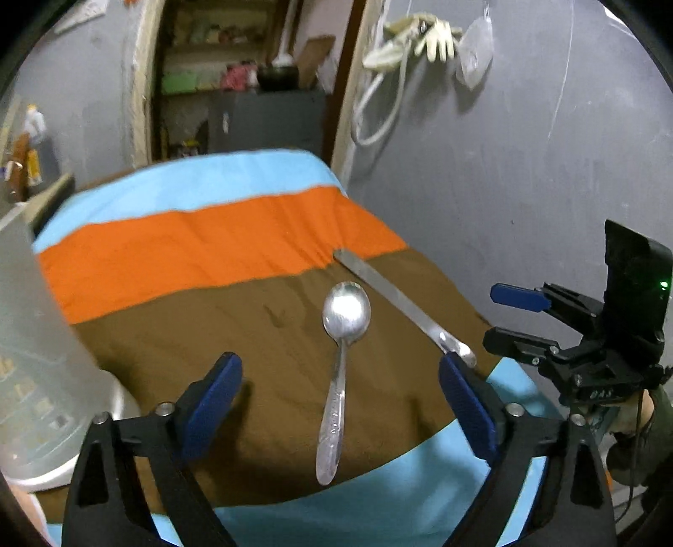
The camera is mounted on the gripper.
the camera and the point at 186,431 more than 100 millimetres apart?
No
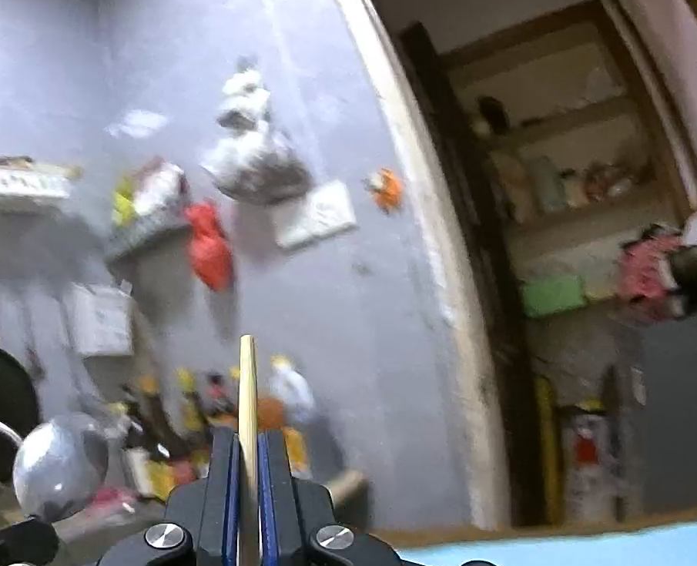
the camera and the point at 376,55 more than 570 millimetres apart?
Yes
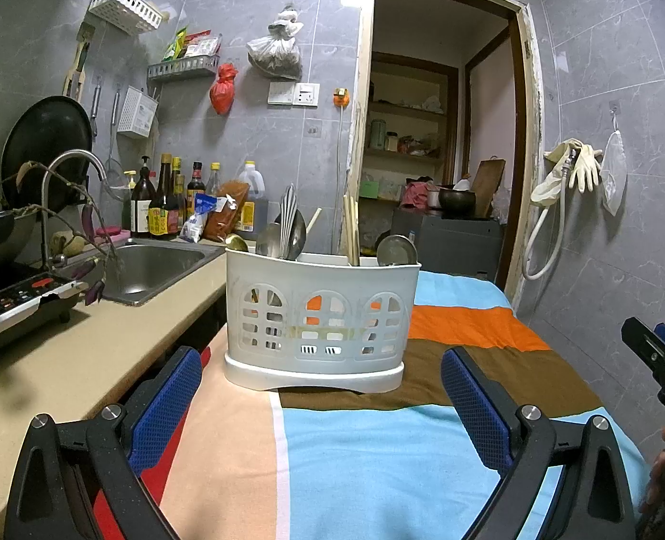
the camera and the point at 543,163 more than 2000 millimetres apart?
No
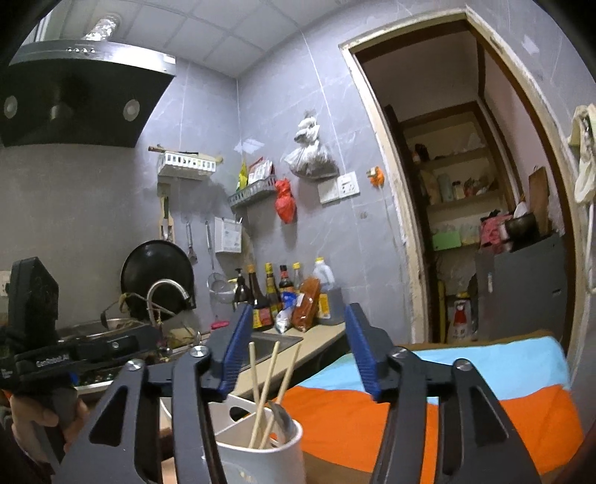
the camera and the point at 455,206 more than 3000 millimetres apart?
No
